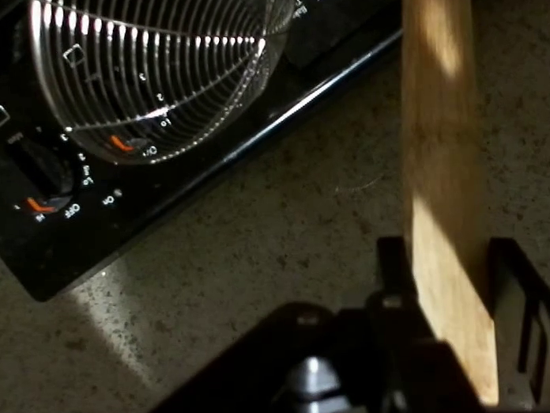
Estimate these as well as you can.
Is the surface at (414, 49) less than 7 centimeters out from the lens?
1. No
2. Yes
1. No
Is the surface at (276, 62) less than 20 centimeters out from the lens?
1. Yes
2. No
2. No
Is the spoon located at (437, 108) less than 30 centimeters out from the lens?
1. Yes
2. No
1. Yes
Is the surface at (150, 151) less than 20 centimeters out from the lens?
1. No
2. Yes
1. No
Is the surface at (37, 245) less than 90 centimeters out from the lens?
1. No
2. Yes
2. Yes
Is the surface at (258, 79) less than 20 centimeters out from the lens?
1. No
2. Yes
1. No
